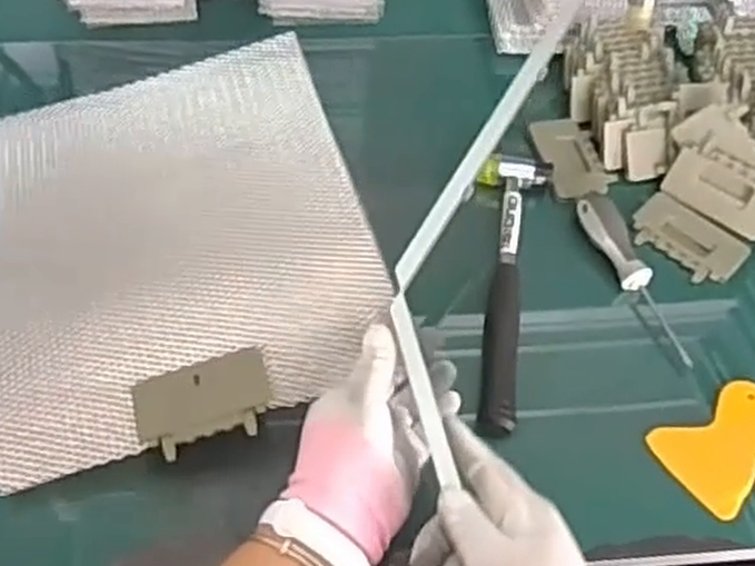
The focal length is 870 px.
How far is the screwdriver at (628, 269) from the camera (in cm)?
66.0
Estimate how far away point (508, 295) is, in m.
0.64
